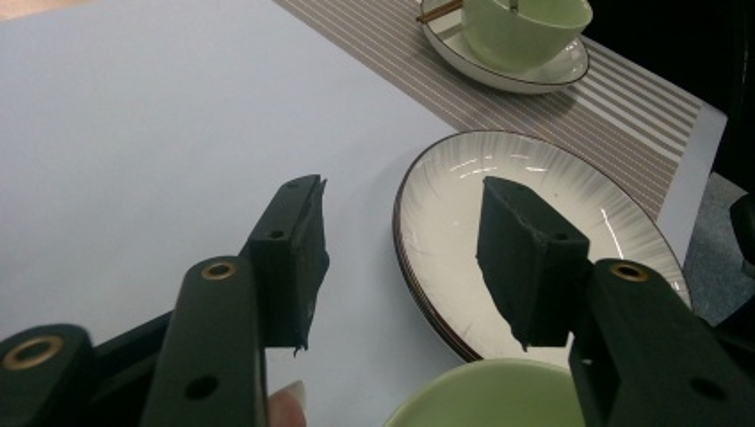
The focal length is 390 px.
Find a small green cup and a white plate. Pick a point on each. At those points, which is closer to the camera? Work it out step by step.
Small green cup: at (515, 40), depth ≈ 33.8 cm
White plate: at (560, 73), depth ≈ 38.6 cm
Comparison: 33.8 < 38.6
Closer to the camera: small green cup
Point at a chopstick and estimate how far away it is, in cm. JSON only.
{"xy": [426, 18], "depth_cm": 36.8}
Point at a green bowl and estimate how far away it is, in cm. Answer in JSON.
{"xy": [499, 392], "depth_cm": 13.2}
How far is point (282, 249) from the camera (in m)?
0.075
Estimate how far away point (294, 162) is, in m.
0.269
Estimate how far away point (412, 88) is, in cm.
34.9
